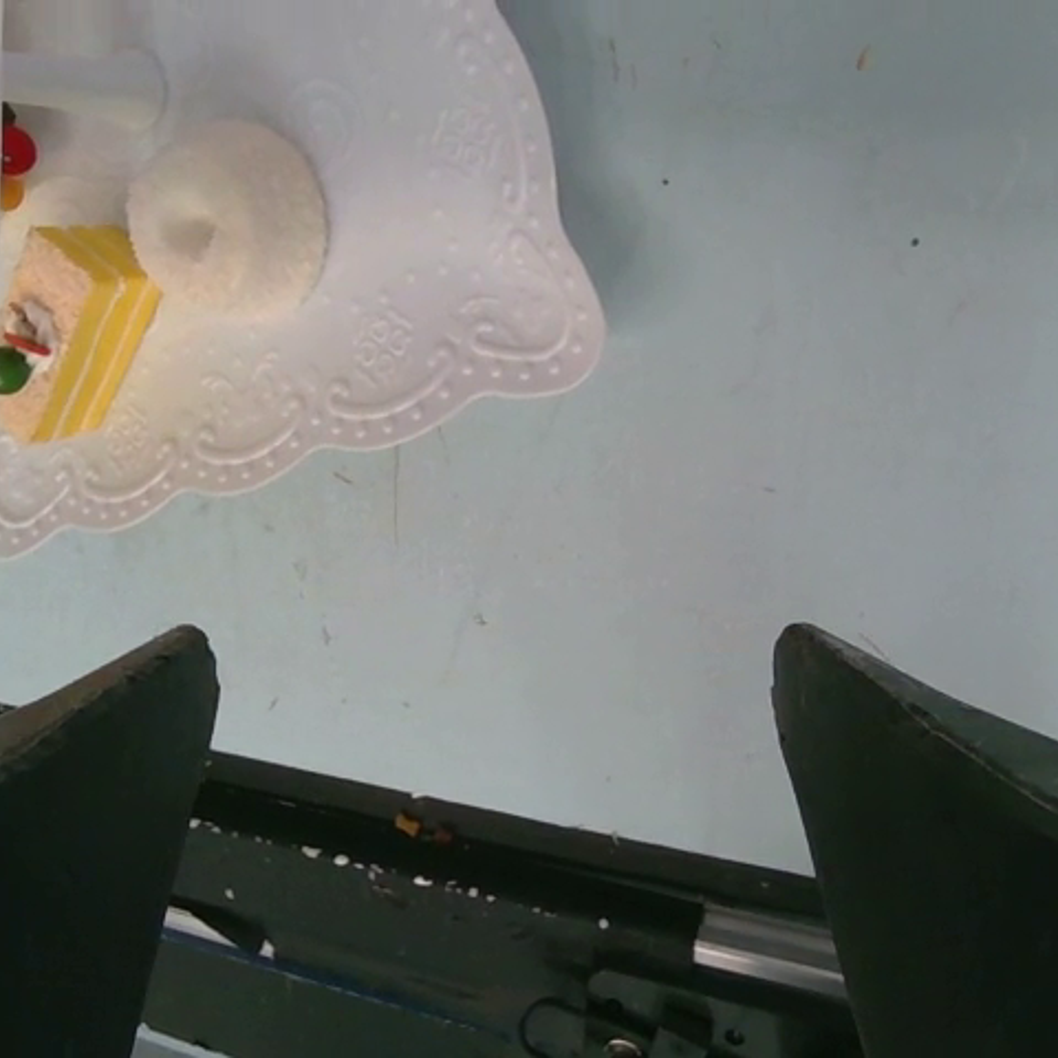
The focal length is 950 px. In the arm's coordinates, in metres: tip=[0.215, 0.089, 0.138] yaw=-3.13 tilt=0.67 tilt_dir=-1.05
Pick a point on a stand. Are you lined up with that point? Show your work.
Stand: pixel (433, 287)
Going straight down, the gripper lands at: (667, 454)
Error right in the image: about -0.067 m
Error up in the image: about 0.047 m
Image right, in the arm's axes = (cos(yaw), sin(yaw)) = (cos(-3.13), sin(-3.13)) = (-1.000, -0.012)
Image up, in the arm's axes = (-sin(yaw), cos(yaw)) = (0.012, -1.000)
Move = error right * image right + error up * image up = -0.067 * (-1.000, -0.012) + 0.047 * (0.012, -1.000) = (0.068, -0.046) m
New position = tip + move = (0.215, 0.089) + (0.068, -0.046) = (0.283, 0.043) m
Distance to move = sqrt(0.068^2 + (-0.046)^2) = 0.082 m
Lined up (within 0.02 m)? 0.082 >= 0.02, so no
